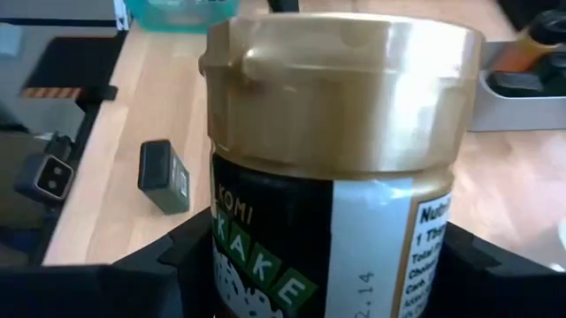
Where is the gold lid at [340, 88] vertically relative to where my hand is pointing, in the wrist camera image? Up 5.0cm.
